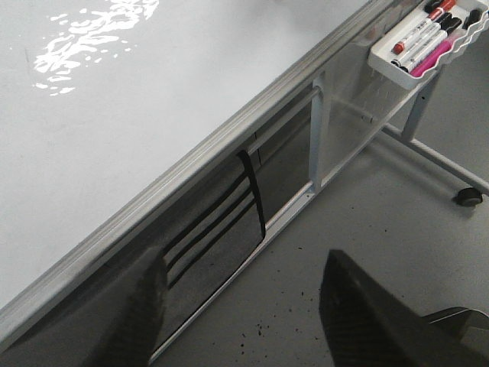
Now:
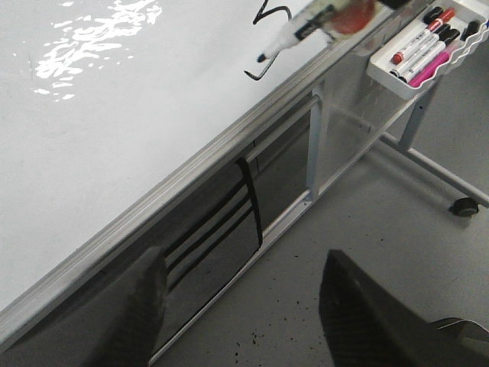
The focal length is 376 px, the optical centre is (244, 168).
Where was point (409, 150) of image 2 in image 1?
[411, 141]
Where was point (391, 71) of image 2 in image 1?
[392, 61]
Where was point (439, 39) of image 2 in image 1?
[441, 28]
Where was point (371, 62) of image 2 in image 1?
[372, 52]
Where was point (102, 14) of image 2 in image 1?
[98, 6]
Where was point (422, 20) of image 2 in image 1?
[423, 9]
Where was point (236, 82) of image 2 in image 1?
[234, 75]
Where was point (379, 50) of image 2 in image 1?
[380, 39]
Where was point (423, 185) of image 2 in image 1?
[427, 175]
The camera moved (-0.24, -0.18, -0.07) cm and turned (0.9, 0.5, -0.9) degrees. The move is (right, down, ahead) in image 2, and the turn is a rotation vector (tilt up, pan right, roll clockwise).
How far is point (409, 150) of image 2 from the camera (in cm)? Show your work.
Match in image 1: (411, 141)
Lens distortion: small
With the camera's turn undone = (411, 141) rotated by (-0.9, -0.5, 0.9) degrees = (407, 150)
Shift in x = 407 - 409 = -2 px, too small to triangulate
Estimated depth ~ 117.3 cm
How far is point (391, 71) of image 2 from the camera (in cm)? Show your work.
Match in image 1: (392, 61)
Lens distortion: small
With the camera's turn undone = (392, 61) rotated by (-0.9, -0.5, 0.9) degrees = (389, 70)
Shift in x = 389 - 391 = -2 px, too small to triangulate
Estimated depth ~ 55.1 cm
